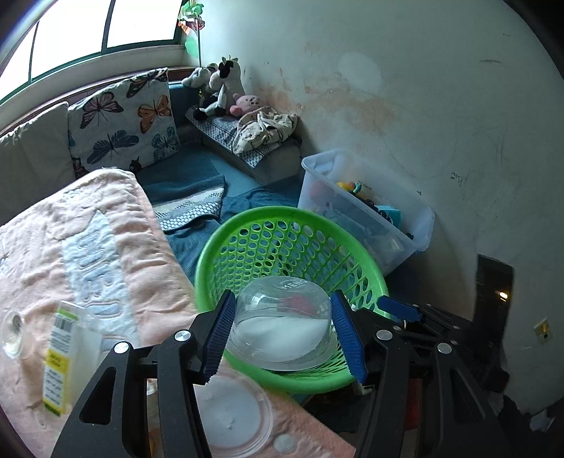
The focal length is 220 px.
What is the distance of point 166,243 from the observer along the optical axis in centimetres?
27.9

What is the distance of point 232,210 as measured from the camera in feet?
2.499

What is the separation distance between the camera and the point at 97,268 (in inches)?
8.23

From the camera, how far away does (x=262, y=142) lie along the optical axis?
0.815m

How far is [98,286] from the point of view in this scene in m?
0.194

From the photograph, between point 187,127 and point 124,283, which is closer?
point 124,283

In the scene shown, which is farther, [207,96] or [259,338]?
[207,96]

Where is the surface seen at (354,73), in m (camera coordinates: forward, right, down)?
(0.621, 0.284, -0.644)

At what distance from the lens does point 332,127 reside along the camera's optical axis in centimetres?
81.3

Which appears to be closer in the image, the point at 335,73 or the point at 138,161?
the point at 335,73

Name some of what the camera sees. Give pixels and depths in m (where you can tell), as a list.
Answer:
- yellow-labelled packet (60, 356)
- clear plastic bowl (282, 323)
- green perforated basket (282, 225): 0.367 m
- pink blanket (70, 246)
- clear round lid (233, 412)

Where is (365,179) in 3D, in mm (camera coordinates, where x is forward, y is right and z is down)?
(805, 339, -240)

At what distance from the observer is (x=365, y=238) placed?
1.959 feet

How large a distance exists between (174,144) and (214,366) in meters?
1.179

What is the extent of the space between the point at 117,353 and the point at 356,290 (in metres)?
0.351

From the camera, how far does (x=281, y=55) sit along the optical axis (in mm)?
762

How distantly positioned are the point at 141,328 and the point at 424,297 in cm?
105.3

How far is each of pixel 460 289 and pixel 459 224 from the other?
11.74 inches
